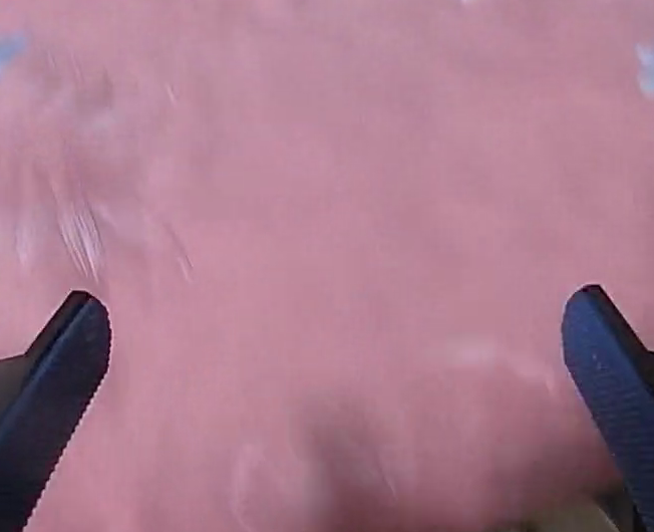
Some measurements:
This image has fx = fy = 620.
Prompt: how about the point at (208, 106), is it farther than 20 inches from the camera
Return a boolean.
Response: false

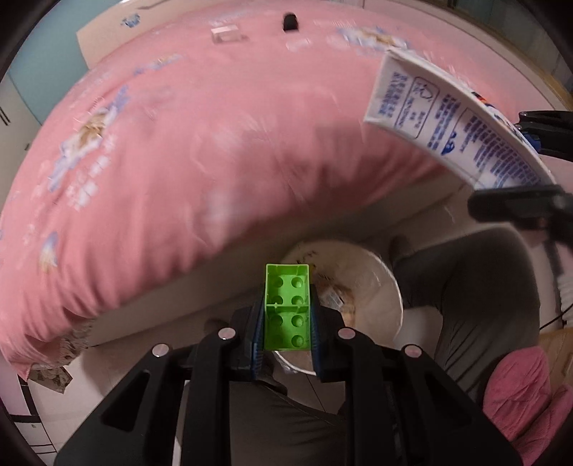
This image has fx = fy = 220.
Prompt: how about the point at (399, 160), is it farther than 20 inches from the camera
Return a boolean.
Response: false

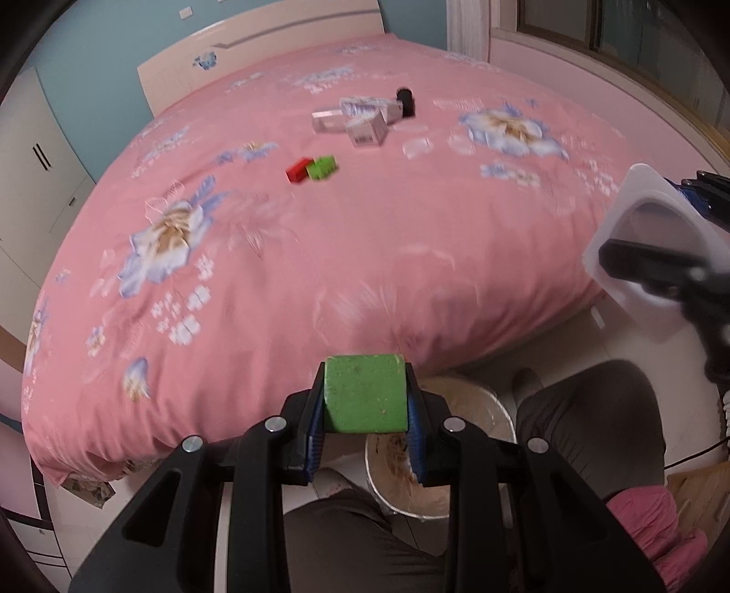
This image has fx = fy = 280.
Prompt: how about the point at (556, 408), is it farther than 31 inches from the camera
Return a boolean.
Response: false

